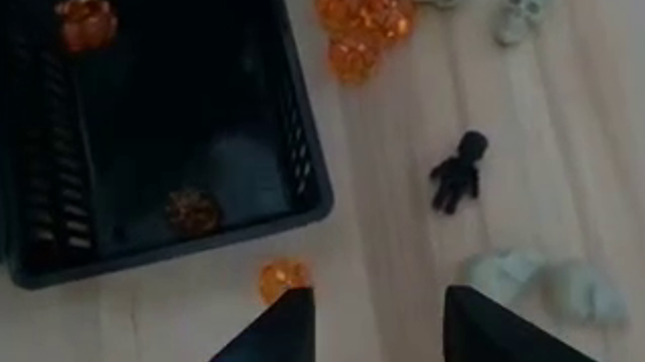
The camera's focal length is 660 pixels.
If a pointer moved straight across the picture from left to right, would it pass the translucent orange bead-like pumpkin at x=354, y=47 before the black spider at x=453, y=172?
Yes
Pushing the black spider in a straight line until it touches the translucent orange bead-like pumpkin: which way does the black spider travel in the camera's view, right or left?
Left
